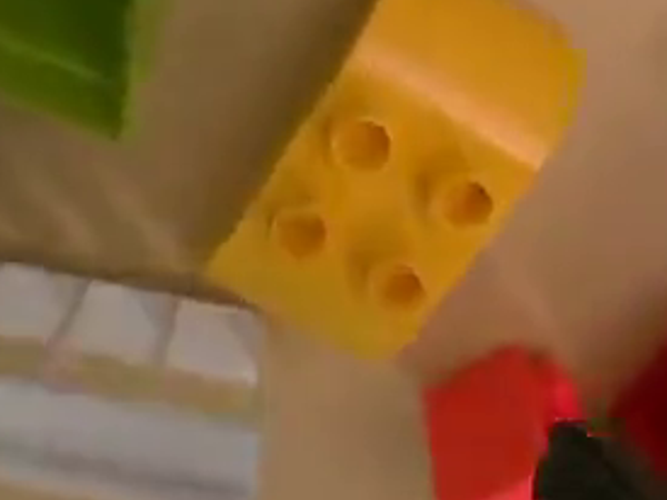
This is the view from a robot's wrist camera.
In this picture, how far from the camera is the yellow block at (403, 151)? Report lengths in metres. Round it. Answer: 0.13
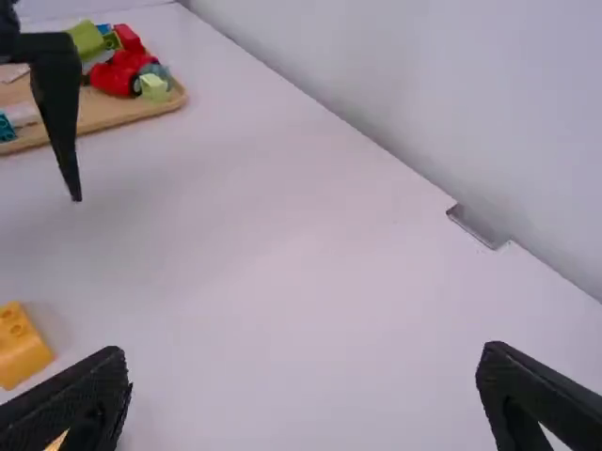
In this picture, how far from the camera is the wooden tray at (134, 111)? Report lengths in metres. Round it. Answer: 0.46
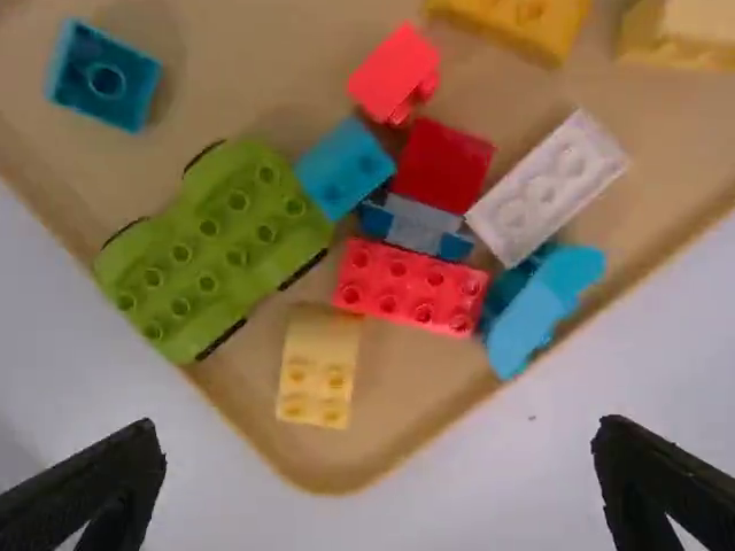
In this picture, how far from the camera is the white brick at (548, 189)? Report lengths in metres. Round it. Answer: 0.19
